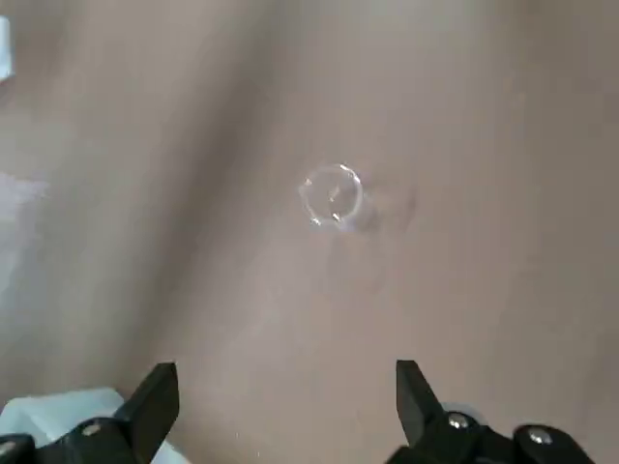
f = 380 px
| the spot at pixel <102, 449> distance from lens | 86 mm. |
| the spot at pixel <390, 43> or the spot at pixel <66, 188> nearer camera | The spot at pixel <390, 43>. |
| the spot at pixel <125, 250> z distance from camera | 438 mm. |
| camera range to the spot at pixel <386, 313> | 319 mm. |
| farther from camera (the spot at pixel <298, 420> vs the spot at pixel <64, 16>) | The spot at pixel <64, 16>. |
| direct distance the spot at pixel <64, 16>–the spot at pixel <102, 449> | 660 mm. |
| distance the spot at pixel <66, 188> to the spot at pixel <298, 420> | 417 mm. |
